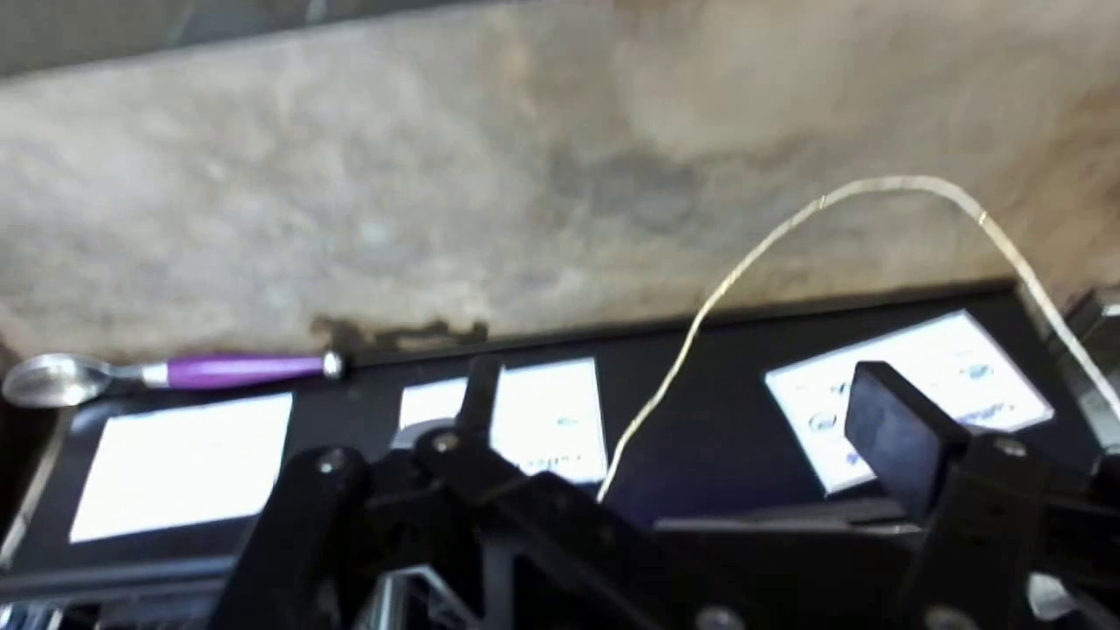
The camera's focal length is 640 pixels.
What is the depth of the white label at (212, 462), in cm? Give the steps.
True size ≈ 9.6 cm
Edges: (85, 481), (282, 453)
Apparent size = √((282 − 85)² + (481 − 453)²) = 199 px
Distance = focal length × true size ÷ apparent size = 640 × 9.6 ÷ 199 = 30.9 cm
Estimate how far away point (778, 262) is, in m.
0.280
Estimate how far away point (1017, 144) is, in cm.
23.0
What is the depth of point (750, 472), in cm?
26.1
